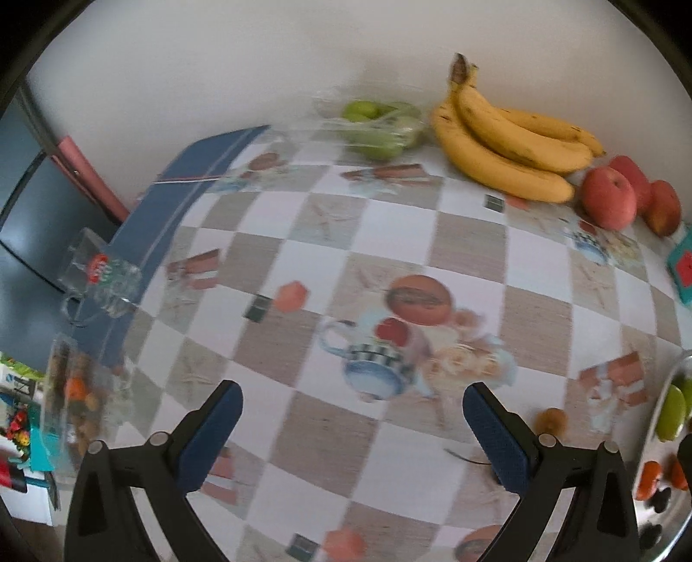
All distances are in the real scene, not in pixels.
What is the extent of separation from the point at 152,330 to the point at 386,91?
17.09 inches

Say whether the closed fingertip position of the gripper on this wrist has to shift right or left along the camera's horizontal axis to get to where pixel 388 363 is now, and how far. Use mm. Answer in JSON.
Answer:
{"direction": "right", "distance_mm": 27}

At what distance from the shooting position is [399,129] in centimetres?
22.0

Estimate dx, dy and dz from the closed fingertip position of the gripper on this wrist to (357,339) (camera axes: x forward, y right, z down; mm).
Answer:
(64, 5, -9)

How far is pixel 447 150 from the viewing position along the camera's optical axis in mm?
228

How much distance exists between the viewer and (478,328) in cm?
17.8

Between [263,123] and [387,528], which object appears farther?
[263,123]

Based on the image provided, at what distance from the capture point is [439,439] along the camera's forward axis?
0.153m

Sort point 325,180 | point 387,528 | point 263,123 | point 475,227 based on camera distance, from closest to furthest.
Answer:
point 387,528
point 475,227
point 325,180
point 263,123

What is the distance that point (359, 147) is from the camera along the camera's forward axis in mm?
266

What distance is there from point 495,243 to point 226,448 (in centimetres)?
28.2

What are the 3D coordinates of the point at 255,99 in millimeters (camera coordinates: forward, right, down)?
(347, -170, -366)

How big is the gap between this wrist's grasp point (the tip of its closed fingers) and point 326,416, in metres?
0.064

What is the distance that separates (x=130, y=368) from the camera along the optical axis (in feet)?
0.739

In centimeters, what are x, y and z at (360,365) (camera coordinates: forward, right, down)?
(18.5, 0.7, 4.4)

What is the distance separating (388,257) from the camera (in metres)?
0.216

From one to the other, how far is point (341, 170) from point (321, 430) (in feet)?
0.870

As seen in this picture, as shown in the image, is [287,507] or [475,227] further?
[475,227]

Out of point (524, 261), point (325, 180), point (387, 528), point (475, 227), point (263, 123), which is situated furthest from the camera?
point (263, 123)

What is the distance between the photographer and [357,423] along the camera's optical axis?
16.9cm

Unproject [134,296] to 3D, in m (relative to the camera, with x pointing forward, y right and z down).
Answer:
(0.272, -0.292, -0.011)

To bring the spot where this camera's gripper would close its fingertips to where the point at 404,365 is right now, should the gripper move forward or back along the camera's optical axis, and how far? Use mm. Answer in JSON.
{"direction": "forward", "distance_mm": 49}

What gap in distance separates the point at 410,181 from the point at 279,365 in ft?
0.715

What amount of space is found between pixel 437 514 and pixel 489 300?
0.161m

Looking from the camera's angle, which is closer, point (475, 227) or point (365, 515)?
point (365, 515)

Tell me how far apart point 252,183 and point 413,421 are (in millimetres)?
322

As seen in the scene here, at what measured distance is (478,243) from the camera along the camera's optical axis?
0.669 ft
